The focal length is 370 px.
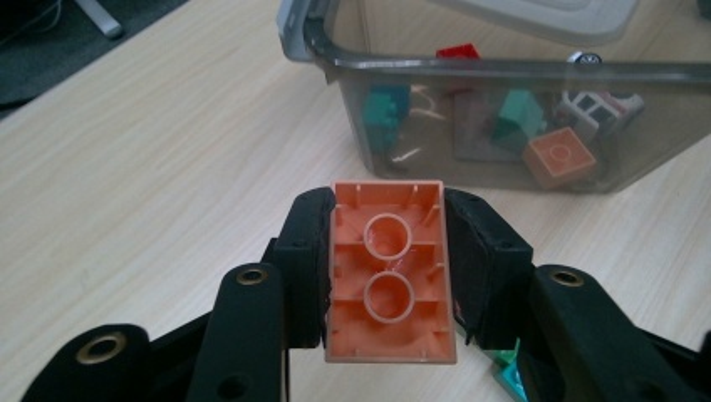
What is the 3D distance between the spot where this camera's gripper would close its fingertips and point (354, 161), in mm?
186

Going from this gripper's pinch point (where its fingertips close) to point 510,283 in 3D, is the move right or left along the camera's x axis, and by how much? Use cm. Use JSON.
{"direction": "right", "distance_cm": 2.2}

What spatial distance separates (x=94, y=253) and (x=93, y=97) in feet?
0.581

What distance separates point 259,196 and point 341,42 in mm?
133

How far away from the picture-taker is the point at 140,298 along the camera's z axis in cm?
25.6

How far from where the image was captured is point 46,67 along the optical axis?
1388 mm

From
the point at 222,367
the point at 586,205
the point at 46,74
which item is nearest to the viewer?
the point at 222,367

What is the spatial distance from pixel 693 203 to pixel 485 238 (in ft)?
0.899

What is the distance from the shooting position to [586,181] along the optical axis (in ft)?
0.804

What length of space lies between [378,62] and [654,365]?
0.146 m

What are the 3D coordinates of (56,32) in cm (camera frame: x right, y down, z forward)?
(-123.3, -69.7, 148.9)

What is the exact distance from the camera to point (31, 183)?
0.315 metres

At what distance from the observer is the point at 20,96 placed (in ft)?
4.346

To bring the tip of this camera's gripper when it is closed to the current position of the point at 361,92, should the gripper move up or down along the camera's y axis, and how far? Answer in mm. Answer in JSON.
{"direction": "up", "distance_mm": 65}

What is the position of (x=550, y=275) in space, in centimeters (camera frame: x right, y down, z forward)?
(3.7, 1.4, 6.8)

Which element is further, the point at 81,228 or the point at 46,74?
the point at 46,74

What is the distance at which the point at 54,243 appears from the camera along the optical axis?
0.284 metres

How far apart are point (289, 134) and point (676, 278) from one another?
29.5 centimetres

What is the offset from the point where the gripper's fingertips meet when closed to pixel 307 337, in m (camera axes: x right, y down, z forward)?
(-0.020, 0.021, -0.037)

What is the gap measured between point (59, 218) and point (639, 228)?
0.440 meters

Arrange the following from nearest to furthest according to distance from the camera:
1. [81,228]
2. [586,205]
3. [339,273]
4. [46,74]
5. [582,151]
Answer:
1. [339,273]
2. [582,151]
3. [586,205]
4. [81,228]
5. [46,74]

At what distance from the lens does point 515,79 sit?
15.5 centimetres

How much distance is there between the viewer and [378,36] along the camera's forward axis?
1.188 ft

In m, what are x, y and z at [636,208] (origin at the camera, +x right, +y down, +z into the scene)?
(0.198, 0.005, 0.255)

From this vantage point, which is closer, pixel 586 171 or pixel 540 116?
pixel 540 116

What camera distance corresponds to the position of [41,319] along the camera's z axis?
10.07 inches

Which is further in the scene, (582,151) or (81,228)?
(81,228)
